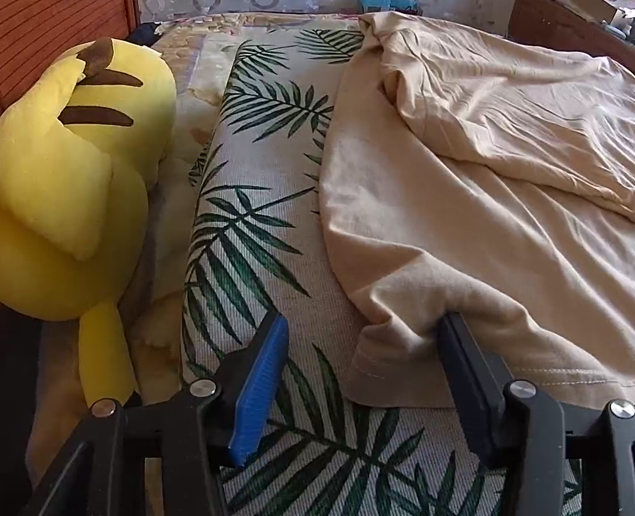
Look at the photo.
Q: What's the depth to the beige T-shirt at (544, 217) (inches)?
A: 6.4 inches.
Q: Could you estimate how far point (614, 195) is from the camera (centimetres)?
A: 16.9 centimetres.
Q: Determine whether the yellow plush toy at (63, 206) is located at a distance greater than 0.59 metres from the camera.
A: No.
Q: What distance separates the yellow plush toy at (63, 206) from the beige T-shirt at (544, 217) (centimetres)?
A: 35.6 centimetres.
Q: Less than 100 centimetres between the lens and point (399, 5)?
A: No.
